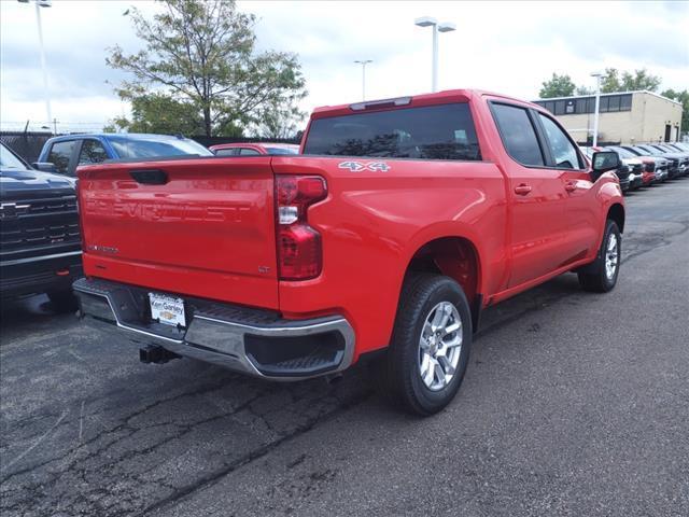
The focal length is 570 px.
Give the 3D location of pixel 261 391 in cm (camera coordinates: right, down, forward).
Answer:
(-56, 90, 385)

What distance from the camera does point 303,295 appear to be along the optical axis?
2559 mm

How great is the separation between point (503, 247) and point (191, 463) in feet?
8.09

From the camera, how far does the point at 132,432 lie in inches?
131

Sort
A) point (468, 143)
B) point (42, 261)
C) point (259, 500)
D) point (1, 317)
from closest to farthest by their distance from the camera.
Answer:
point (259, 500) → point (468, 143) → point (42, 261) → point (1, 317)

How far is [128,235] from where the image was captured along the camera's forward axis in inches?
129

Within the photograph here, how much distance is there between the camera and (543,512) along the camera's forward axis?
2.50 meters

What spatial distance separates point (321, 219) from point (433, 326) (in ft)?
3.91

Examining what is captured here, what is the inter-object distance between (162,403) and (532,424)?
2.31m

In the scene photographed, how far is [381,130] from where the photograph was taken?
4305mm

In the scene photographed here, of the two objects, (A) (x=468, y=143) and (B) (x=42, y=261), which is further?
(B) (x=42, y=261)

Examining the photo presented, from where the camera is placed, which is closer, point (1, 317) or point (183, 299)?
point (183, 299)

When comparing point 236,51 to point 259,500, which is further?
point 236,51

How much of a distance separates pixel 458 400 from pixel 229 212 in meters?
1.94

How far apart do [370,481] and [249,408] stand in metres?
1.11

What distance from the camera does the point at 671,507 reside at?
249cm

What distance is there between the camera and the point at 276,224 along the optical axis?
99.6 inches

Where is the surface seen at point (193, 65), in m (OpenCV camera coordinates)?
(-5.36, -6.84, 20.16)

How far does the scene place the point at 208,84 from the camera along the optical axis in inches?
818

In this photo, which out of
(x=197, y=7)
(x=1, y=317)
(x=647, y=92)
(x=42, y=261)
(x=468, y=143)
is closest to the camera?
(x=468, y=143)

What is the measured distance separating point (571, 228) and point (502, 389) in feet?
6.50

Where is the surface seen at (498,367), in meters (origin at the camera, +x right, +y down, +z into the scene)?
(1.12, 0.79, 4.14)

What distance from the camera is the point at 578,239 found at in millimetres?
5246
